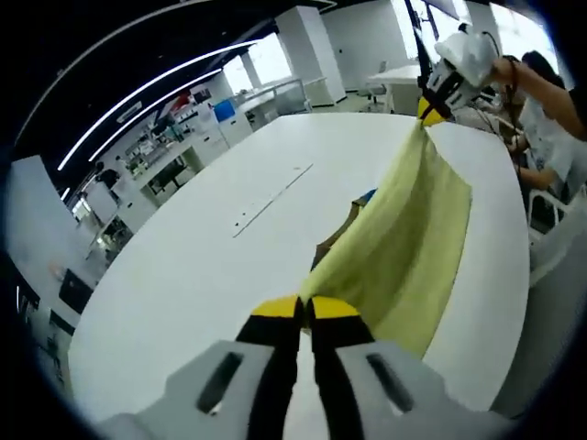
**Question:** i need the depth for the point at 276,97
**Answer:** 2.358 m

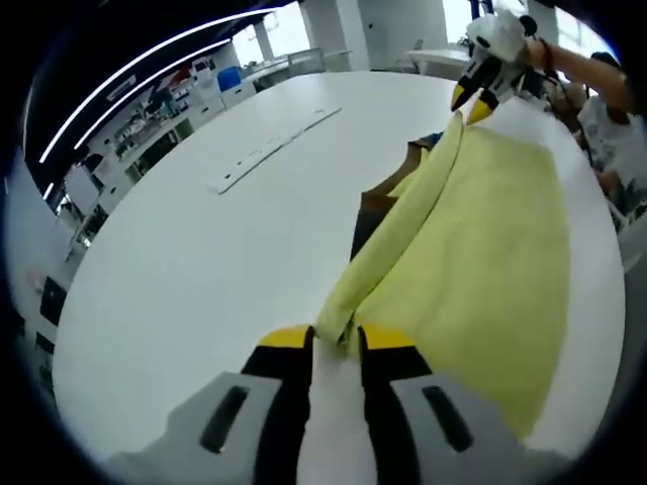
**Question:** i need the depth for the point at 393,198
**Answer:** 0.192 m

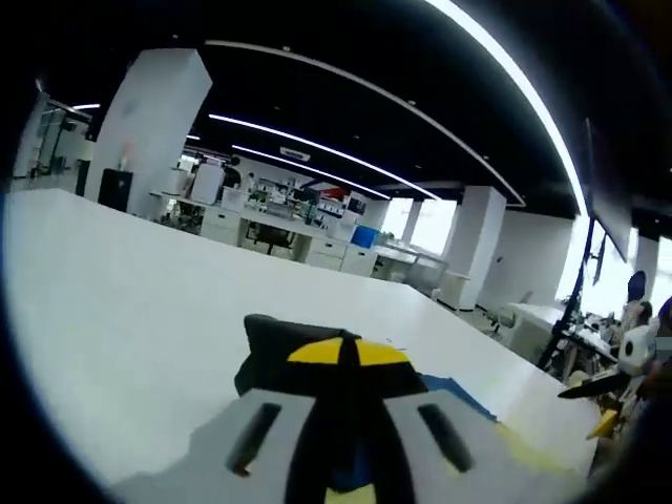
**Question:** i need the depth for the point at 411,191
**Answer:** 5.623 m

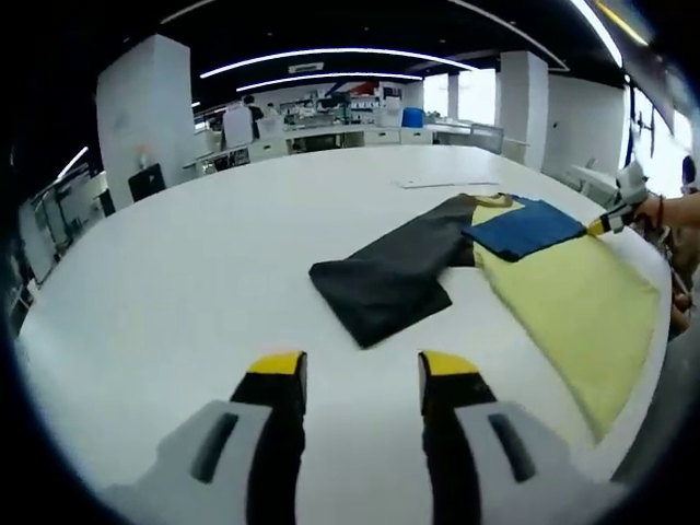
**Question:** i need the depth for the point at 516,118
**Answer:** 2.938 m

